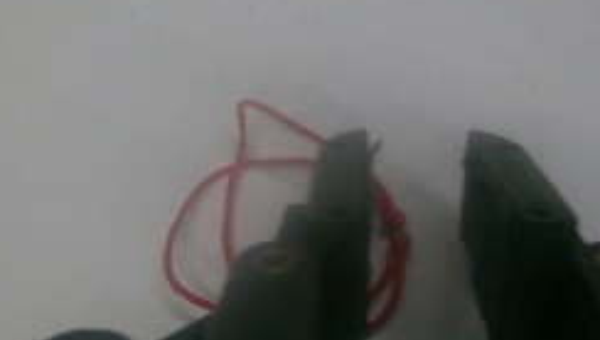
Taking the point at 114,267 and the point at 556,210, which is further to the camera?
the point at 114,267

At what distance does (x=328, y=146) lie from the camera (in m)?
0.095

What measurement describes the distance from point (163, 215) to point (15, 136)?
4.2 centimetres

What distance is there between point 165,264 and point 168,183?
18 mm

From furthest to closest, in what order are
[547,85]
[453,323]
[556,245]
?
[547,85]
[453,323]
[556,245]

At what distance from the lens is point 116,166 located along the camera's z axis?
0.415ft

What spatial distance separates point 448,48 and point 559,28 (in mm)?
31

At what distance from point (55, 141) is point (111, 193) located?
2.0 centimetres

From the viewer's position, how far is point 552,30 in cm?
13.2

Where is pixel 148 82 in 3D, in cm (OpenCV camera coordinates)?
(-3.6, -2.1, 13.6)

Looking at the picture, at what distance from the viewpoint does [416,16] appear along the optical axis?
5.41 inches

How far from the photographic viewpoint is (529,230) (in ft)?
0.226

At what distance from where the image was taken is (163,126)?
130 millimetres

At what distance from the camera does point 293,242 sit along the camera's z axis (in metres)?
0.076

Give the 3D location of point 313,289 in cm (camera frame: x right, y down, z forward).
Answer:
(0.2, 1.5, 6.6)

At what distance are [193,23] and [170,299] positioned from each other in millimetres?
71

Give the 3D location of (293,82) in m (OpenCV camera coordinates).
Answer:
(-0.001, -0.021, 0.132)

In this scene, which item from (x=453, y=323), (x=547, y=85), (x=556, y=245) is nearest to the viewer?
(x=556, y=245)

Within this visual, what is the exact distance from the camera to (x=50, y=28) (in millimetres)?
146

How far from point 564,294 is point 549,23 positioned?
91mm

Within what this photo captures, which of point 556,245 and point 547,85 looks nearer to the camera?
point 556,245

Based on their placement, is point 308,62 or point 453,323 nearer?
point 453,323

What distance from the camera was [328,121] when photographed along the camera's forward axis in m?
0.126
